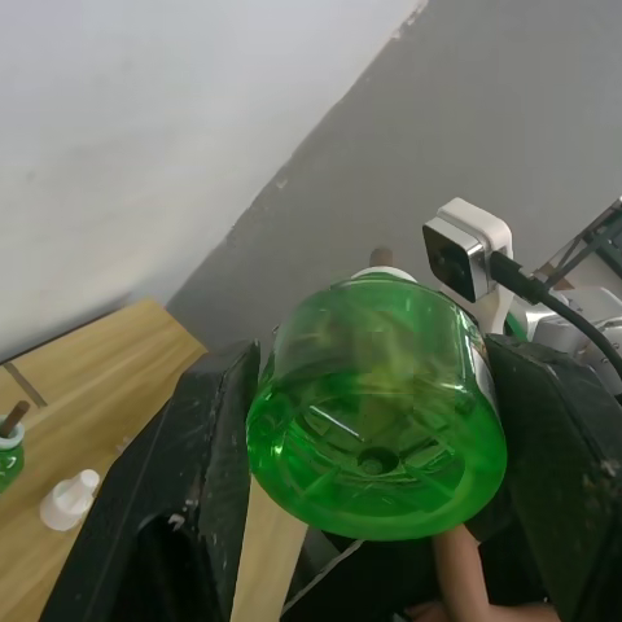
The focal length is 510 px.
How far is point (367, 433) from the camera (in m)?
0.09
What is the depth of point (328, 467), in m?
0.09
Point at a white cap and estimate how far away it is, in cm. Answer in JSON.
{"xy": [69, 499], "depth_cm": 32.4}
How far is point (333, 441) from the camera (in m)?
0.09
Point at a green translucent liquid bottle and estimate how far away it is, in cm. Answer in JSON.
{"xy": [375, 434], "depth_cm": 8.5}
